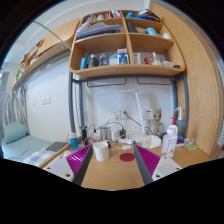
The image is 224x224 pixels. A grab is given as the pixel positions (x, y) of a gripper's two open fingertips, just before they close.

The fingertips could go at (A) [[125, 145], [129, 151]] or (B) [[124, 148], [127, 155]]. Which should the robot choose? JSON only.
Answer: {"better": "A", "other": "finger_hits_object"}

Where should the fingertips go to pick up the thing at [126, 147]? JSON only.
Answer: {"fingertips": [[121, 148], [132, 148]]}

